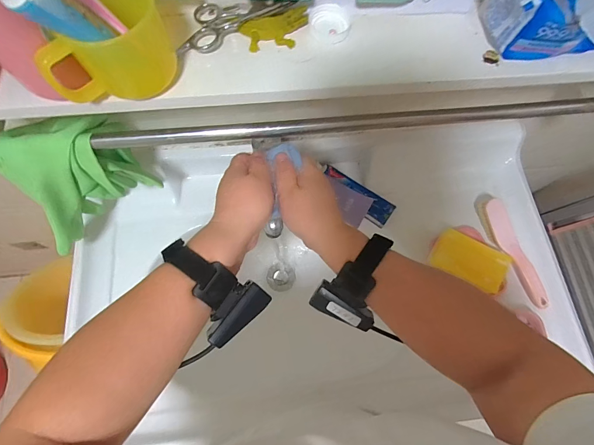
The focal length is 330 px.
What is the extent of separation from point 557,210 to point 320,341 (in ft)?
2.60

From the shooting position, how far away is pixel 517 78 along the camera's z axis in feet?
1.05

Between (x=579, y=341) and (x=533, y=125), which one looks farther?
(x=533, y=125)

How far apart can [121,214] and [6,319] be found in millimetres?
511

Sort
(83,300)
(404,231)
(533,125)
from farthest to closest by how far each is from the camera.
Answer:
(533,125) → (404,231) → (83,300)

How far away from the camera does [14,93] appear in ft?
0.91

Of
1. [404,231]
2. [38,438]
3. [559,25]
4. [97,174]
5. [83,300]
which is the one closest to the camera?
[38,438]

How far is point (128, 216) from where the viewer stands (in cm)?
58.8

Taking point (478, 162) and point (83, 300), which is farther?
point (478, 162)

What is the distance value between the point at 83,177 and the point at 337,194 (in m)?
0.38

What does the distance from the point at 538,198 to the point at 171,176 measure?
976 millimetres

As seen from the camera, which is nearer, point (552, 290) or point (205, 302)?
point (205, 302)

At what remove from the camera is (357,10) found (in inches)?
12.62

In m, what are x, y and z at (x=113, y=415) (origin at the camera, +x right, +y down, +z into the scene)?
(-0.125, 0.131, 0.223)

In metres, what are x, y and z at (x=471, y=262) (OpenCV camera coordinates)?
(0.285, 0.066, 0.532)

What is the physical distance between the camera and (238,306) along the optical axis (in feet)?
1.04

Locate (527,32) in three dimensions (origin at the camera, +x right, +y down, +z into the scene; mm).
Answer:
(201, -166, 283)

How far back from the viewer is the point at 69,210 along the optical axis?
44.2 cm

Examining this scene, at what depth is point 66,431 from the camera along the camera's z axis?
0.20 meters

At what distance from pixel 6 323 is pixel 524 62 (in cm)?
111.1

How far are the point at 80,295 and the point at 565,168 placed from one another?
44.15 inches

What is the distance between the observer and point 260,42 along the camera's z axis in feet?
1.01

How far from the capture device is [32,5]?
7.45 inches
